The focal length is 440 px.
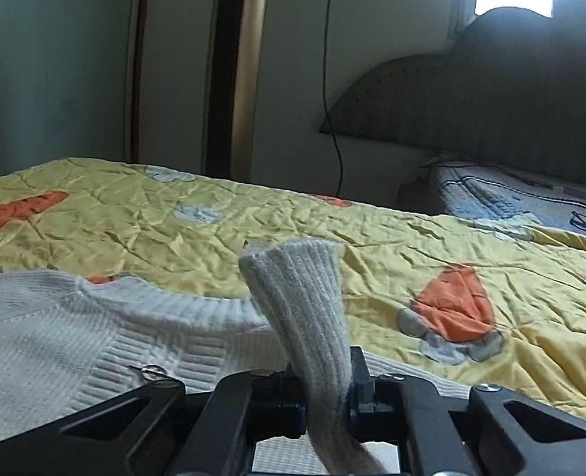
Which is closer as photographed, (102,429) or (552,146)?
(102,429)

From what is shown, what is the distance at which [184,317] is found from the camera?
0.338 metres

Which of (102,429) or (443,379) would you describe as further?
(443,379)

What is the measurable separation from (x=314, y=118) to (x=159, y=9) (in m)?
0.745

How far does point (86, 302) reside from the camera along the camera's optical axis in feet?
1.138

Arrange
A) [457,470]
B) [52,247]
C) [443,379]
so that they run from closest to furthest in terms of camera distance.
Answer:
[457,470] < [443,379] < [52,247]

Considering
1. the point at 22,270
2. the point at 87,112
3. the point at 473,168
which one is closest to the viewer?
the point at 22,270

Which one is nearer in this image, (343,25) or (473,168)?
(473,168)

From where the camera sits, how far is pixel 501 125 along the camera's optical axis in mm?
1316

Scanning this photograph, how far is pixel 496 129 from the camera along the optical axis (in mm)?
1326

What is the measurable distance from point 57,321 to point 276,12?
1.345m

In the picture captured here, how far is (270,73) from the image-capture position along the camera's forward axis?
4.723ft

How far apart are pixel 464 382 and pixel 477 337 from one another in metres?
0.060

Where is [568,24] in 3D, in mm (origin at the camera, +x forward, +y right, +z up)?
(1132, 910, 733)

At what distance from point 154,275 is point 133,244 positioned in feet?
0.272

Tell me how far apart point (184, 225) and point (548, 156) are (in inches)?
51.11

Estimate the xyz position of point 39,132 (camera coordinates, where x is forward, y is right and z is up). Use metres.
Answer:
(1.123, -0.757, 0.316)

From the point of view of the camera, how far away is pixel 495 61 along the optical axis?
4.099 ft

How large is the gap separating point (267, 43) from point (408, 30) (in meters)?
0.481

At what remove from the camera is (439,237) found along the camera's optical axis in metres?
0.616

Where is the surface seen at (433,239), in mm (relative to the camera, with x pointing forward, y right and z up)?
(614, 203, -1)

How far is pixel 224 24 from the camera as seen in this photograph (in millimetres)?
971

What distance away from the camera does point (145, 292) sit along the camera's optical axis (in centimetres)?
37.6
